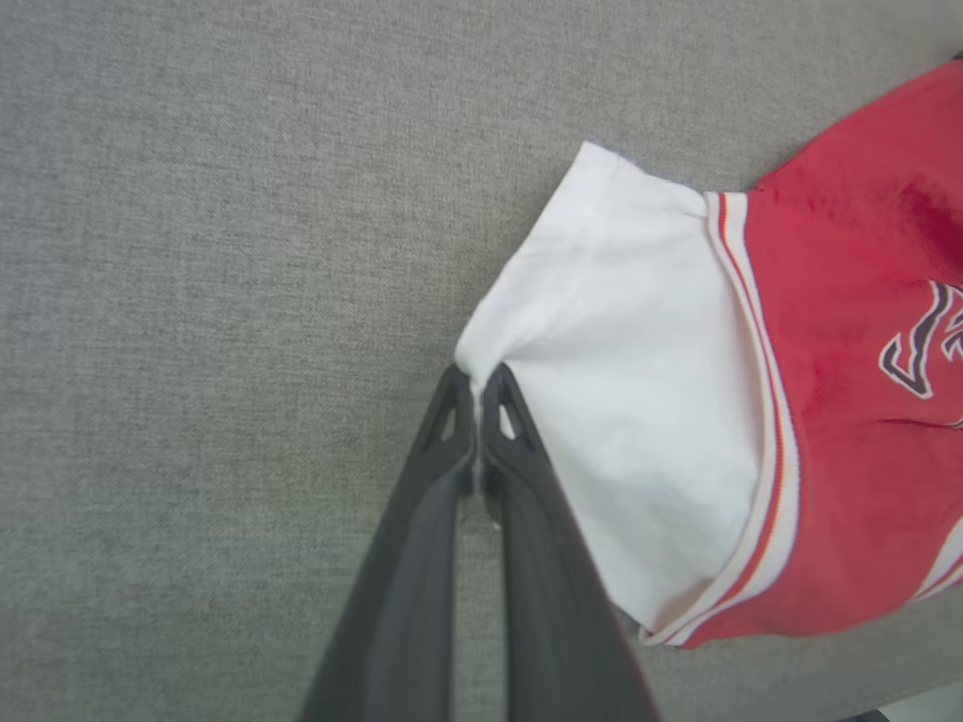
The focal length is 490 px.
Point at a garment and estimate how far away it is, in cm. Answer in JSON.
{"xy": [844, 462], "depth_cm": 17.7}
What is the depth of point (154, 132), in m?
0.129
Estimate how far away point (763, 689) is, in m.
0.175
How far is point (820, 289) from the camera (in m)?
0.178
